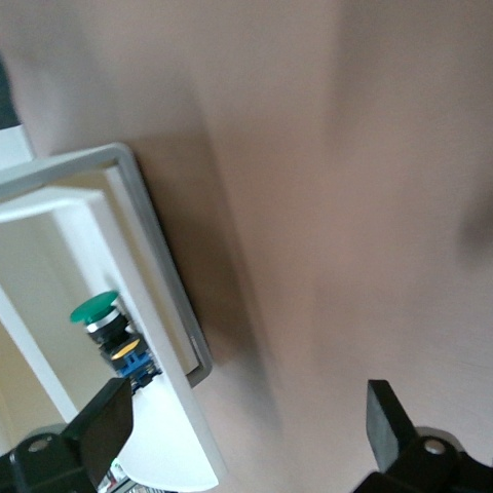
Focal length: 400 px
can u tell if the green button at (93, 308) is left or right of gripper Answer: left
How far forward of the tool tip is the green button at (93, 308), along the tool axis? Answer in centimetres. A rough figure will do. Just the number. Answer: 21
